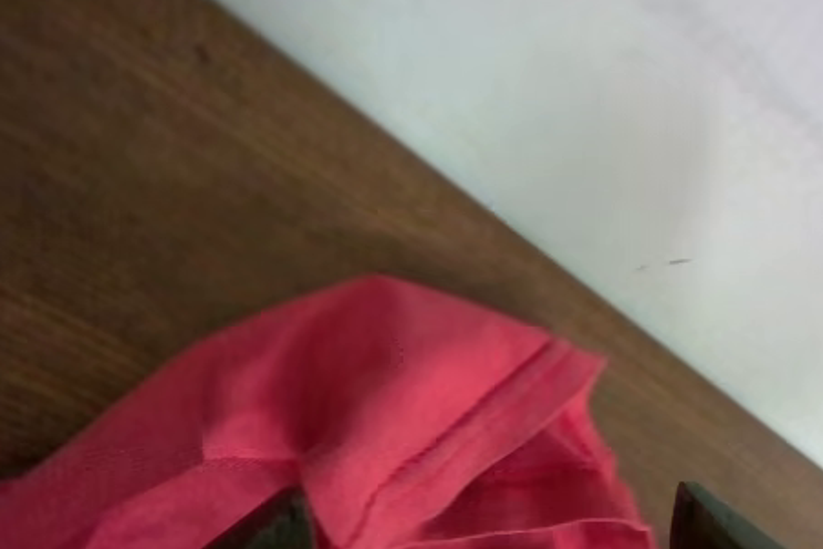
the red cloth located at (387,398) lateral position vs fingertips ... left: 21 mm
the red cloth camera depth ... 125 mm
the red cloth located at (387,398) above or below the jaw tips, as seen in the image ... above
